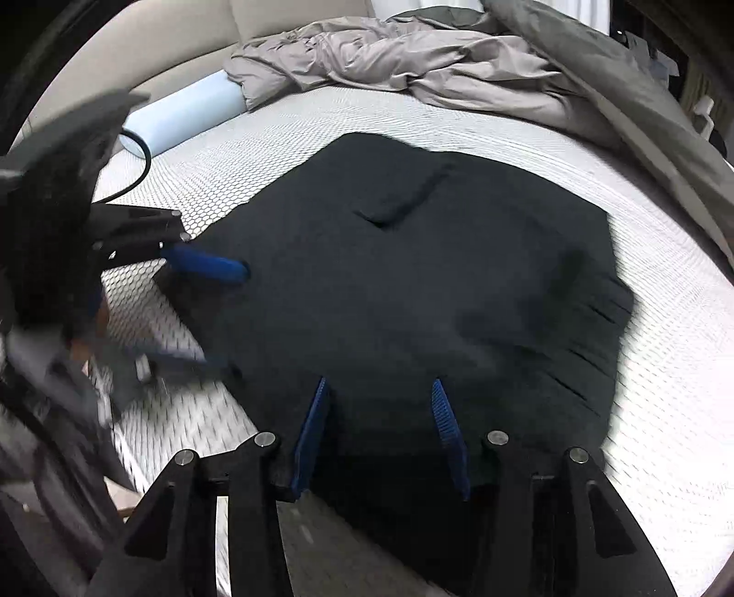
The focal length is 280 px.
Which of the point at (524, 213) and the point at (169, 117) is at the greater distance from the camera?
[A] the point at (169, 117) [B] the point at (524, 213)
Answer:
A
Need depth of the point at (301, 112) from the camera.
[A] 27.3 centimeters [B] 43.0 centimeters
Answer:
B
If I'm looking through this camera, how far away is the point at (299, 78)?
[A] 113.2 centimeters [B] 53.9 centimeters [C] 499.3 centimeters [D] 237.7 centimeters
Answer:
B
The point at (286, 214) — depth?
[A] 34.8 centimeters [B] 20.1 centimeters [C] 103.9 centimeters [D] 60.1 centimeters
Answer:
B
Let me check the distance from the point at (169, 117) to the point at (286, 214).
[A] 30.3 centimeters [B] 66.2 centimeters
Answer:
B
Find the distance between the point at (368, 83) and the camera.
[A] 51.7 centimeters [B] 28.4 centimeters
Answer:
A
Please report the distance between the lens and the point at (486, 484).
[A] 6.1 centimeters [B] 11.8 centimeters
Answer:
A
